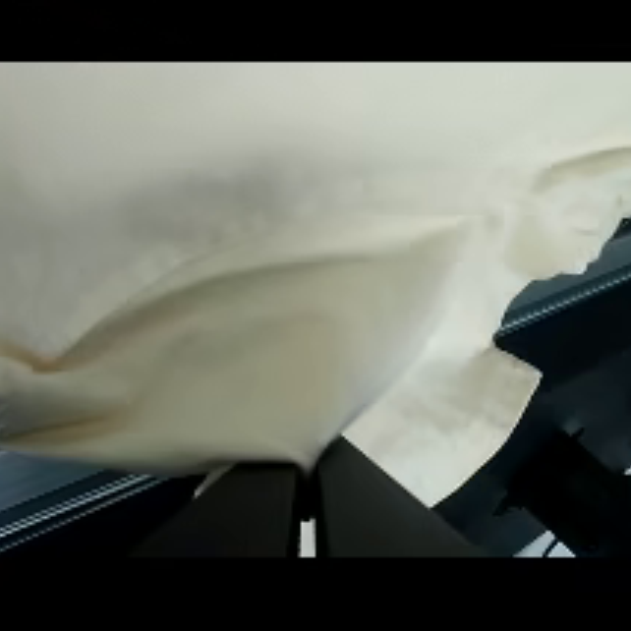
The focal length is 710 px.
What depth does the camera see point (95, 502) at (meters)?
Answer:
0.200 m
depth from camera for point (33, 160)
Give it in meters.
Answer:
0.128 m
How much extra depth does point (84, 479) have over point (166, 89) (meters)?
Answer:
0.053 m
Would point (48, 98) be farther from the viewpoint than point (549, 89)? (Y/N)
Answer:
N
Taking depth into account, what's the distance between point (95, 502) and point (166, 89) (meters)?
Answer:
0.121 m
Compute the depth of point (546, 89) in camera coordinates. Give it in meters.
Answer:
0.221 m
